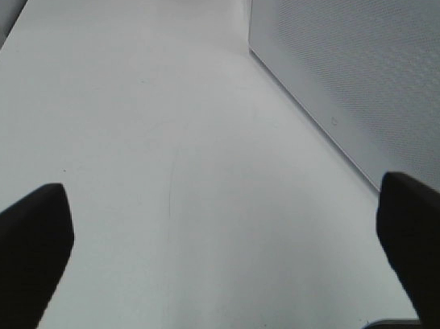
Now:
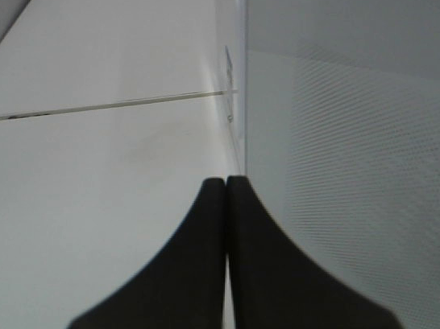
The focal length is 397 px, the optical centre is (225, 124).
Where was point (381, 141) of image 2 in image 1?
out of view
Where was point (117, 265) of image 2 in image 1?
[165, 55]
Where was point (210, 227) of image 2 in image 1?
on the gripper
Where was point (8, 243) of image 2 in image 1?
[97, 35]
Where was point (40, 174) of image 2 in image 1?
[114, 0]
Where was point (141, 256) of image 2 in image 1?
[180, 53]
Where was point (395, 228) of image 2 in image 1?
[318, 20]
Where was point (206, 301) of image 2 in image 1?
on the gripper
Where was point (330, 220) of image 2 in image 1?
[292, 25]
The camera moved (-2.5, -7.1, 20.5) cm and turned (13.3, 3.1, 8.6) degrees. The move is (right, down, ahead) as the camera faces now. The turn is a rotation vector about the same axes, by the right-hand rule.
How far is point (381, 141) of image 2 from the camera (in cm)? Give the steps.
In image 1: out of view, so can't triangulate
Depth ~ 18.3 cm
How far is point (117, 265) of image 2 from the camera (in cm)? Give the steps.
In image 1: (165, 55)
Lens distortion: small
Without the rotation = (165, 55) rotated by (-13.3, -3.1, -8.6) degrees = (141, 159)
Parallax in y = 159 - 265 = -106 px
Pixels from centre = 159 - 124 = 35 px
Depth = (focal length * move down - pixels from centre * move ahead) / parallax = (397 * (-7.1) - 35 * 20.5) / (-106) = (-2818.7 - 717.5) / (-106) = -3536.2 / (-106) = 33.4 cm
